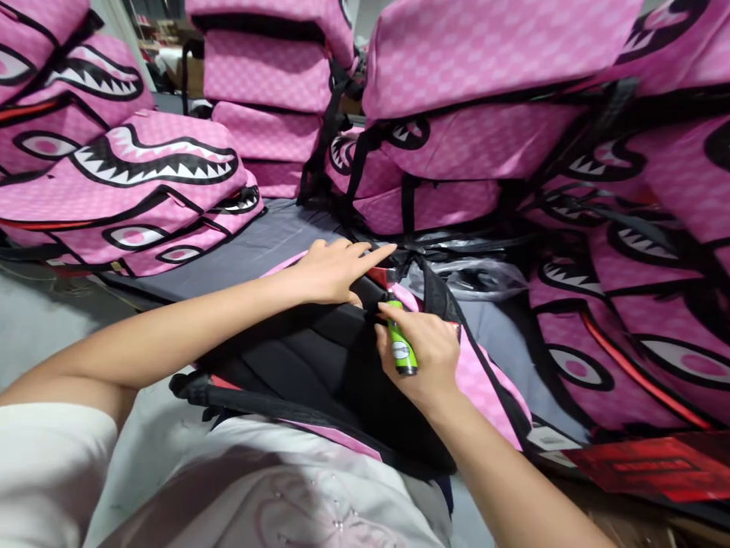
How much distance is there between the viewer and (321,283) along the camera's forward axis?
241 millimetres

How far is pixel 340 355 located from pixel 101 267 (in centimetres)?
67.7

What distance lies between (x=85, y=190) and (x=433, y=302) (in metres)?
0.676

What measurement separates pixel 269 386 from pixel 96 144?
751mm

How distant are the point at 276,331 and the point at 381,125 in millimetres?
568

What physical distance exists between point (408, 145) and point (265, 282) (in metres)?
0.486

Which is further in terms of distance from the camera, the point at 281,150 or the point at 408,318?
the point at 281,150

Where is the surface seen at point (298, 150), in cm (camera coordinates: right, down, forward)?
(-18.4, -45.7, 64.7)

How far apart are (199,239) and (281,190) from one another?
0.399 meters

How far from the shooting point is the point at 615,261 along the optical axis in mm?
541

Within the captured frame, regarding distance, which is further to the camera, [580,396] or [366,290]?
[580,396]

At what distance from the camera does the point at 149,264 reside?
1.426ft

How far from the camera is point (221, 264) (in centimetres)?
52.4

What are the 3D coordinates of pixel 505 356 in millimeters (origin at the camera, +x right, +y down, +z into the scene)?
(257, 212, 546)

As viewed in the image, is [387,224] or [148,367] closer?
[148,367]

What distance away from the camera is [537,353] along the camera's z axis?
22.30 inches

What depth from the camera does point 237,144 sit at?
22.86 inches

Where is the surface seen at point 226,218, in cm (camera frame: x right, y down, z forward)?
(-34.1, -18.4, 53.1)

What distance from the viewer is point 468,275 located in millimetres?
709

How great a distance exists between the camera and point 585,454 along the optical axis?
1.516 ft

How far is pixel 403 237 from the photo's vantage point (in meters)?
0.686

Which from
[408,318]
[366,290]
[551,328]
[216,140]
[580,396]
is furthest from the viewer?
[551,328]

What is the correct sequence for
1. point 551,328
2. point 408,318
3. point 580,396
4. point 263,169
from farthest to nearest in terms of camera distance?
1. point 263,169
2. point 551,328
3. point 580,396
4. point 408,318
